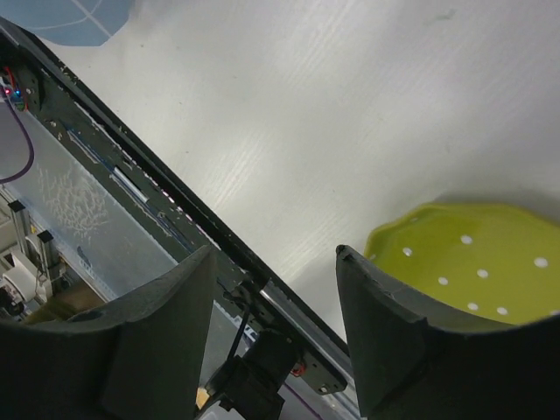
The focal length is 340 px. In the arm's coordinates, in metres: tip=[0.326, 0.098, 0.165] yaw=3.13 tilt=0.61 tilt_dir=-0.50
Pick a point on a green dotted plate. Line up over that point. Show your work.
Green dotted plate: at (483, 258)
Spot straight below the gripper: (383, 133)
Error right in the picture ~ 0.094 m
Error up in the picture ~ -0.075 m
Picture right, in the arm's axes = (cos(yaw), sin(yaw)) = (cos(3.13), sin(3.13)) = (-1.000, 0.012)
Picture up, in the arm's axes = (-sin(yaw), cos(yaw)) = (-0.012, -1.000)
Move = error right * picture right + error up * picture up = 0.094 * (-1.000, 0.012) + (-0.075) * (-0.012, -1.000) = (-0.093, 0.076) m
New position = tip + move = (0.326, 0.098) + (-0.093, 0.076) = (0.233, 0.174) m
Length of the move = sqrt((-0.093)**2 + 0.076**2) = 0.120 m
Lined up before moving (within 0.02 m)? 0.120 >= 0.02, so no
